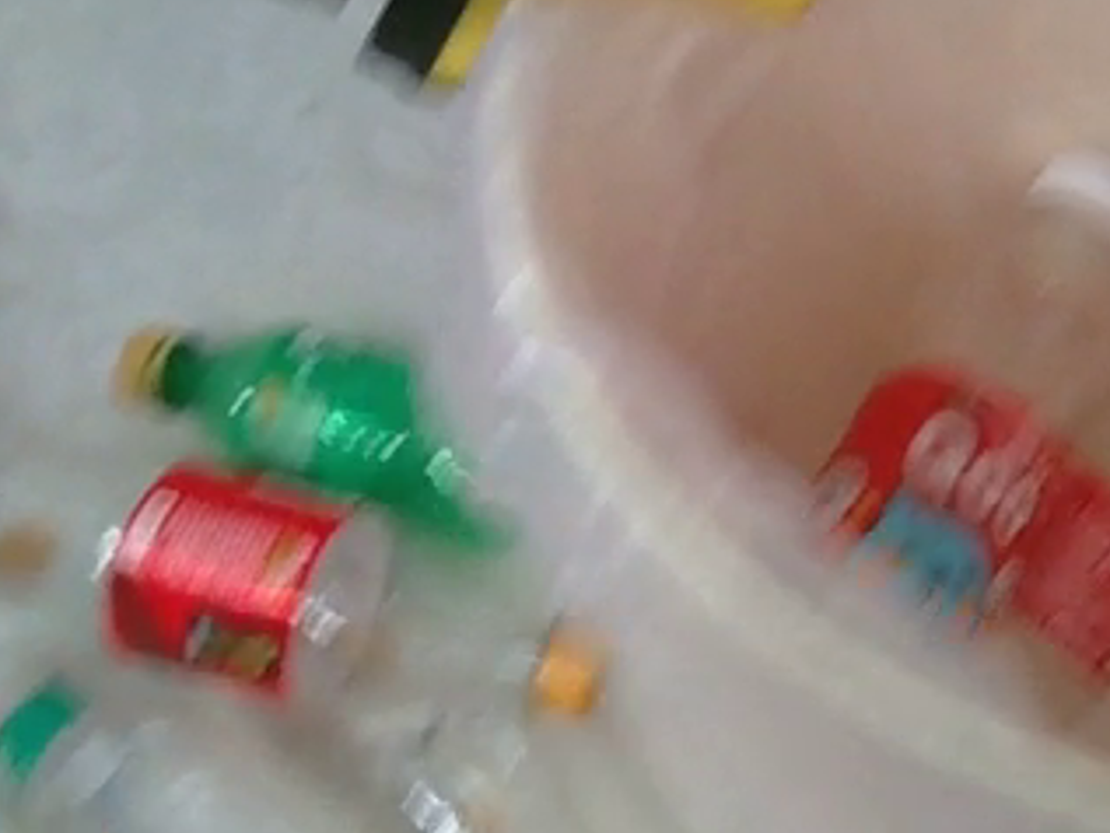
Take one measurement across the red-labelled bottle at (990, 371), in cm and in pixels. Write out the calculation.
Real size ≈ 5.7 cm
Endpoints: (909, 333), (1080, 414)
Size in pixels = sqrt((1080 - 909)^2 + (414 - 333)^2) = 189 px
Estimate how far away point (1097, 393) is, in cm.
41.1
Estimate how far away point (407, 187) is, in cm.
60.6
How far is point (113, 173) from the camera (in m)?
0.605
